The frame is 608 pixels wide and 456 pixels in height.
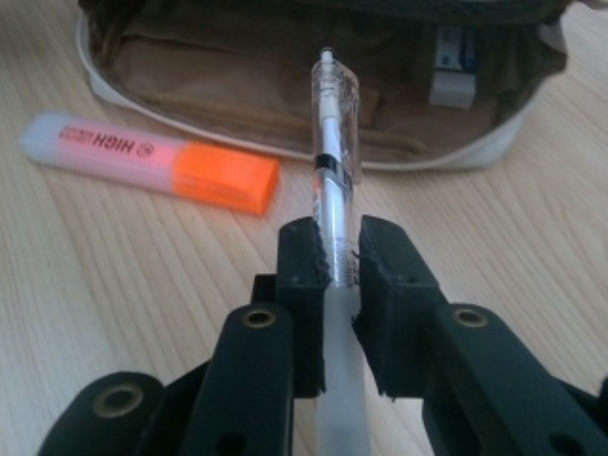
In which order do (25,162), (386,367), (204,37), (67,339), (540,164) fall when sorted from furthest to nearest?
(204,37)
(25,162)
(540,164)
(67,339)
(386,367)

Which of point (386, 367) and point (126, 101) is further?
point (126, 101)

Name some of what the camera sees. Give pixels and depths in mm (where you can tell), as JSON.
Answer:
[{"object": "small white eraser", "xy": [453, 78], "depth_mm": 175}, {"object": "clear plastic pen", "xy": [335, 151]}, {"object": "case", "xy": [280, 86], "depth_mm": 196}]

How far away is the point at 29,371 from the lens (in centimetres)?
14.8

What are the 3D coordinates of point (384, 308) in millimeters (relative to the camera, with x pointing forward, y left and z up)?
(75, -15, -15)

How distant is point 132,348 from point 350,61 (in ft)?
0.52

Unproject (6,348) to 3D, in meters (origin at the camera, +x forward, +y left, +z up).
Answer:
(0.152, 0.111, -0.045)

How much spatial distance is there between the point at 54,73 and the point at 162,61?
64mm

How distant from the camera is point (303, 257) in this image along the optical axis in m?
0.08

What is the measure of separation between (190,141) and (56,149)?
61 mm

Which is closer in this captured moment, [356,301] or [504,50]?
[356,301]

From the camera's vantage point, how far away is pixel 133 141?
17.8cm

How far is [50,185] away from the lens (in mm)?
187

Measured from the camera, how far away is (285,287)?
73 mm

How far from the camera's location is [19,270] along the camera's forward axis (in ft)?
0.55

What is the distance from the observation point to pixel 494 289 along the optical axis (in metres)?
0.15

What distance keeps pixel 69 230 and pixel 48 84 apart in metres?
0.10

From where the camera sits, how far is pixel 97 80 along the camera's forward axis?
0.19 metres
